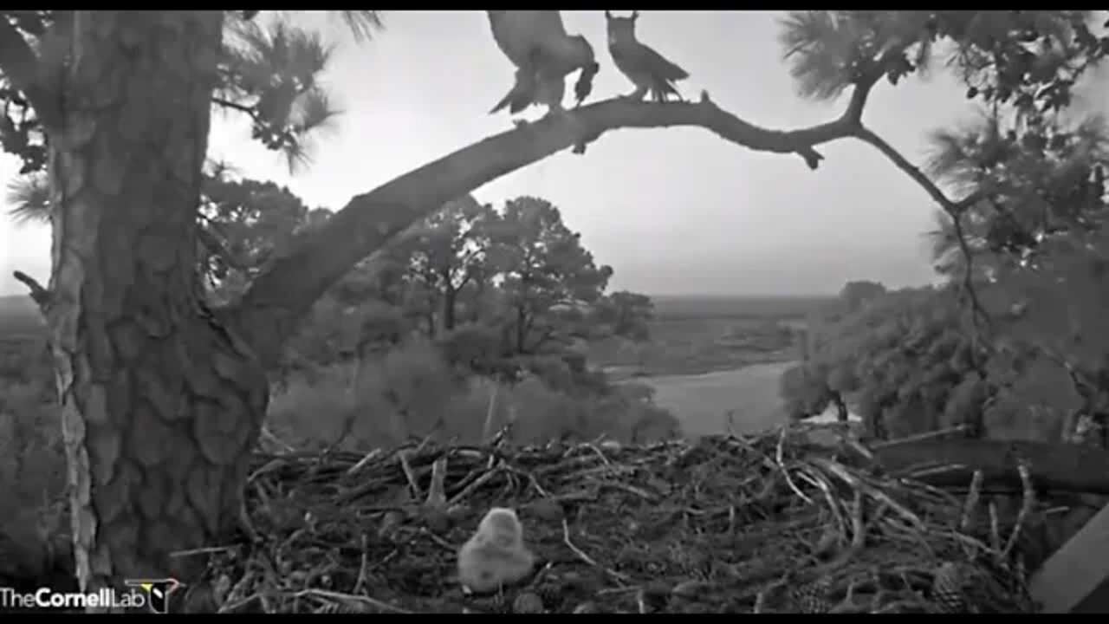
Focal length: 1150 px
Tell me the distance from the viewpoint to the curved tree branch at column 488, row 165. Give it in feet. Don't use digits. fourteen feet
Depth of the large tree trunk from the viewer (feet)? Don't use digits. thirteen feet
